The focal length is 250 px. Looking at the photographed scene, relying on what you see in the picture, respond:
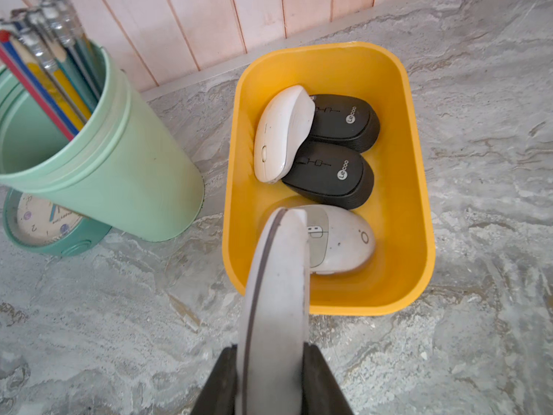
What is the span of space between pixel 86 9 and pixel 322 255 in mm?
350

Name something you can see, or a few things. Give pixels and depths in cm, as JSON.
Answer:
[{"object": "mouse", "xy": [345, 240], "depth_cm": 21.7}, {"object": "storage box", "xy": [409, 202], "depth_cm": 20.5}, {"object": "green clock", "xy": [43, 220], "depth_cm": 26.3}]

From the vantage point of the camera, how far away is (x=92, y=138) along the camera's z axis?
152 millimetres

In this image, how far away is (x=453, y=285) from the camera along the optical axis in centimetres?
23.2

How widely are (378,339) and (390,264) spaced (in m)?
0.06

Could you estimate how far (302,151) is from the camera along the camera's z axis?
10.26 inches

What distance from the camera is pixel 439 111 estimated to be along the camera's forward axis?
0.939 feet

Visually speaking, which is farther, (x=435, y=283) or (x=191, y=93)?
(x=191, y=93)

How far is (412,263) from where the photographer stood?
0.19 m

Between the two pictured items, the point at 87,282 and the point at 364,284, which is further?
the point at 87,282

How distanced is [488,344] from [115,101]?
13.34 inches

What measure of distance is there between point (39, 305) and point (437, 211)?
440mm

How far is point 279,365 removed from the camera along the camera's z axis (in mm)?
77

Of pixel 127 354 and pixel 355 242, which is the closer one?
pixel 355 242

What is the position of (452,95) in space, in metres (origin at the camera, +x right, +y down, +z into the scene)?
(0.199, -0.118, 0.290)

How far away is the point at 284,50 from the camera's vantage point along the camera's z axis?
255 mm

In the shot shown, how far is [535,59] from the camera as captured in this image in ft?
0.96

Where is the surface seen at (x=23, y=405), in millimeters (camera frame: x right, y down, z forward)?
(-258, 188, 240)
